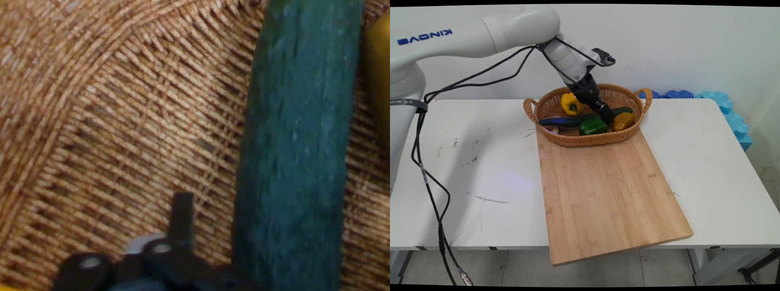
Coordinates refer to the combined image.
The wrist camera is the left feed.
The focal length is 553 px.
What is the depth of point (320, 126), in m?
0.194
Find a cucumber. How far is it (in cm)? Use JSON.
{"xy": [307, 129], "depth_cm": 19.3}
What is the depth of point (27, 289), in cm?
21.4
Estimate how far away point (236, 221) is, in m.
0.197
